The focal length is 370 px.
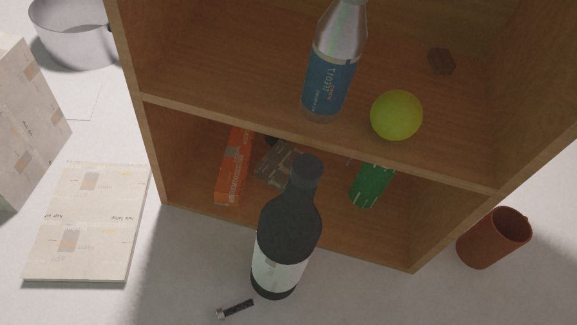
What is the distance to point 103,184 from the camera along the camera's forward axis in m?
0.614

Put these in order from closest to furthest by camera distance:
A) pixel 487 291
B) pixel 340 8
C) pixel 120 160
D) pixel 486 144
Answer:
1. pixel 340 8
2. pixel 486 144
3. pixel 487 291
4. pixel 120 160

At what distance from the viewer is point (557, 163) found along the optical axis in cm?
81.6

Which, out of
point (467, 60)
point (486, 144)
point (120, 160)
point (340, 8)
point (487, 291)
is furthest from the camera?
point (120, 160)

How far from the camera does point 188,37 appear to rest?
485mm

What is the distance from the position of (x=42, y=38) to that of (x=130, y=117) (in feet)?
0.786

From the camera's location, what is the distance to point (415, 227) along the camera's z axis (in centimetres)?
62.1

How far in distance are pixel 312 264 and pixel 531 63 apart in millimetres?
409

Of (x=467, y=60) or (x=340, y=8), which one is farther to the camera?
(x=467, y=60)

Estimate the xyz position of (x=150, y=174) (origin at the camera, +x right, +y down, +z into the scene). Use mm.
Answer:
(-245, 21, 647)

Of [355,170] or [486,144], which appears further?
[355,170]

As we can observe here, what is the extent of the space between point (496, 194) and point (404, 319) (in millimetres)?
267

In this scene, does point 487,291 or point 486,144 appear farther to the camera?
point 487,291

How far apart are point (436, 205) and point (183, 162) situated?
42.5cm

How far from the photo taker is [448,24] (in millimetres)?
517

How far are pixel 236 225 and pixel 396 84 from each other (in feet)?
1.123

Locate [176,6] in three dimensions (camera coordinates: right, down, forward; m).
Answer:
(-0.138, -0.191, 0.448)

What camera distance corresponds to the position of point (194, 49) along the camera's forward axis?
47.2 cm

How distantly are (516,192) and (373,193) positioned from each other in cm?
35.5

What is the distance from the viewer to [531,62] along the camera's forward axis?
40.7cm

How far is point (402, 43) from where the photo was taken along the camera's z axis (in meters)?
0.544

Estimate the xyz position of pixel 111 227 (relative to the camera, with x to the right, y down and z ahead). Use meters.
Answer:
(-0.277, 0.102, 0.572)

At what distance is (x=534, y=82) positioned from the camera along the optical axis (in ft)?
1.278
